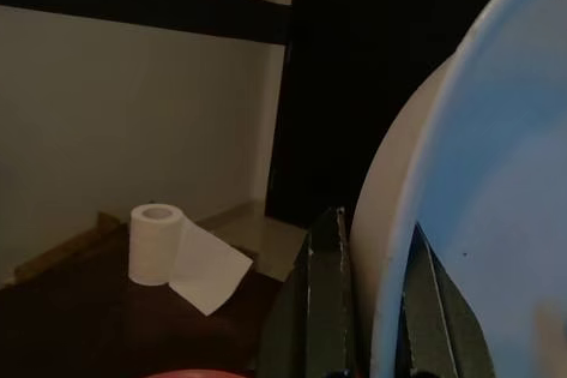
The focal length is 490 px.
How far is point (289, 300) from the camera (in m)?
0.076
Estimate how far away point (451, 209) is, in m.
0.118
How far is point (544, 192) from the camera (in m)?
0.134
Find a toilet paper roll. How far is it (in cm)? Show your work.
Position in the image: (158, 223)
Endpoints: (154, 284), (160, 204)
Apparent span = sqrt((160 - 154)^2 + (284 - 204)^2) = 80 px
Real span: about 11.6 cm
Distance = focal length * real span / apparent span = 490 * 11.6 / 80 = 71.0 cm
